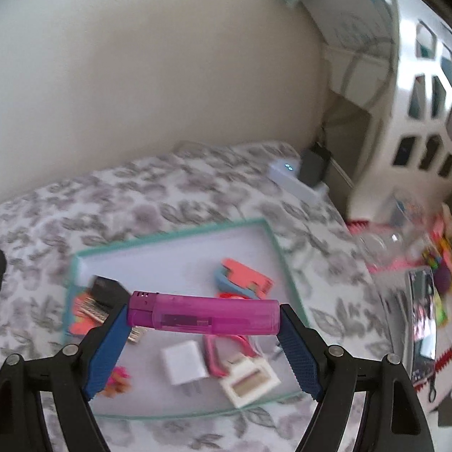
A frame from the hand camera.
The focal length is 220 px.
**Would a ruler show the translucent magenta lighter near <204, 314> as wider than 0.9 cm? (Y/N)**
Y

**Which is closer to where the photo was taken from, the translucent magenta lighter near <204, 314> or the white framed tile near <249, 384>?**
the translucent magenta lighter

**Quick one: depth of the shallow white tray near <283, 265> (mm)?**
around 267 mm

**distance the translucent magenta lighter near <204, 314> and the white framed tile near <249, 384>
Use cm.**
around 13.3 cm

